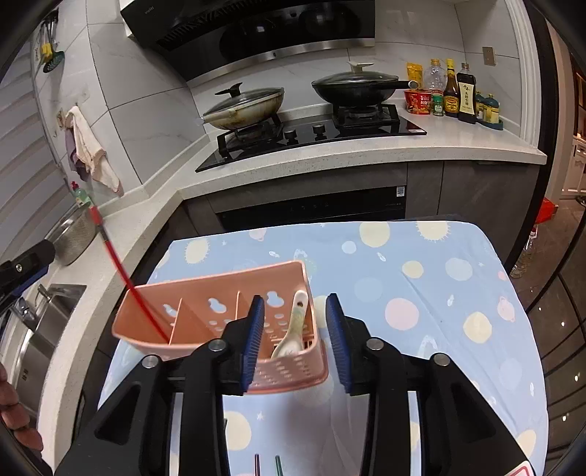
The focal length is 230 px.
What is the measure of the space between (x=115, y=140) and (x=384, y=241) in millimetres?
804

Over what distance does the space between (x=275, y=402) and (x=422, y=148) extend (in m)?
0.62

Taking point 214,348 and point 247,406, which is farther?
point 247,406

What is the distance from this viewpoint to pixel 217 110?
65.5cm

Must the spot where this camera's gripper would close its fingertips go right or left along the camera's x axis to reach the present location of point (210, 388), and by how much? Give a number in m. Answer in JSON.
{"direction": "left", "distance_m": 0.026}

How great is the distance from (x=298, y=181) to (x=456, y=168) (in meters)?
0.47

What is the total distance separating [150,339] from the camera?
7.65 inches

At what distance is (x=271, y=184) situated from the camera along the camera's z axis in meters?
0.61

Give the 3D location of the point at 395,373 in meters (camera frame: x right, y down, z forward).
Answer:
(0.033, 0.041, 0.060)

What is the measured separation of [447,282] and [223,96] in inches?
45.92

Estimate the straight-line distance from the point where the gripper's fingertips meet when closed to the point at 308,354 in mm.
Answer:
59

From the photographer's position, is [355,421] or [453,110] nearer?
[355,421]

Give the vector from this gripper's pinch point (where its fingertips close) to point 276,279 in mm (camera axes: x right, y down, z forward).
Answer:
(-16, -10, 52)

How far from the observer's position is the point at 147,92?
1.910 feet

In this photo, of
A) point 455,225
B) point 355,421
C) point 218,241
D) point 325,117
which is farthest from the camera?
point 325,117

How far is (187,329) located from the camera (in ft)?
0.63

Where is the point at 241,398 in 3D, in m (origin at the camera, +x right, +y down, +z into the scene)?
(-0.064, 0.182, 0.222)

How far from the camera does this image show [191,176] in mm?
673

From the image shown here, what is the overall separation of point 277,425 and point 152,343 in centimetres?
16.3

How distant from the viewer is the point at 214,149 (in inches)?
35.03

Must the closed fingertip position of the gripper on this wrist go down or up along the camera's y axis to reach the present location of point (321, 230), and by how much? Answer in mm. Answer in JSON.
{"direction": "up", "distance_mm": 63}

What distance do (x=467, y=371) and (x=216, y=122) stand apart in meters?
0.91

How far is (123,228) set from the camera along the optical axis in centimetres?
53.5

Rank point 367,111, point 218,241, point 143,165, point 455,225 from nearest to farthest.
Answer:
point 455,225 < point 218,241 < point 143,165 < point 367,111

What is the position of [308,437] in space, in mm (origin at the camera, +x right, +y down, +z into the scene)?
(14, 201, 175)

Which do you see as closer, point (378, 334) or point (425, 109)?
point (378, 334)

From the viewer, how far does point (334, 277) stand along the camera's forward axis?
1.084 feet
